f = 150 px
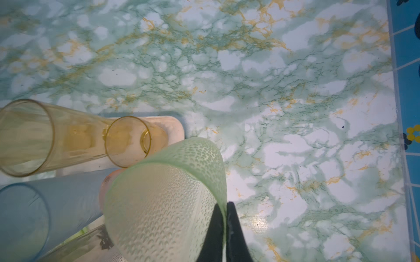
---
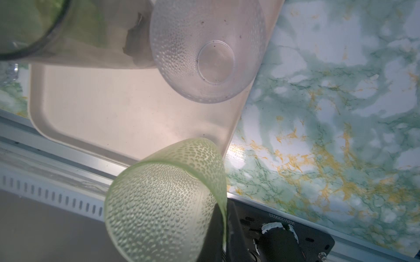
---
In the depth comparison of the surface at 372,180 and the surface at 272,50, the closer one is the surface at 272,50.
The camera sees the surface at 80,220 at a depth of twenty-five centimetres.
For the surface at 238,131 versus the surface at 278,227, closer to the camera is the surface at 238,131.
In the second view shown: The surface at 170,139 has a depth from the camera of twenty-one centimetres.
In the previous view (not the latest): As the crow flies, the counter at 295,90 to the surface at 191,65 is twenty-one centimetres.
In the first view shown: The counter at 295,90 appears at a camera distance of twenty-nine centimetres.
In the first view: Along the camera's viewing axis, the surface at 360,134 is twenty-seven centimetres out.
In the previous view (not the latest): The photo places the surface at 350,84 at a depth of twenty-eight centimetres.
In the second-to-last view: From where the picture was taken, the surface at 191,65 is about thirty-one centimetres away.
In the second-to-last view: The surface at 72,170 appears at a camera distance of thirty-one centimetres.
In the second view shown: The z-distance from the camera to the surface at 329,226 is twenty-five centimetres.
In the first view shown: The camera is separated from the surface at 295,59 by twenty-nine centimetres.
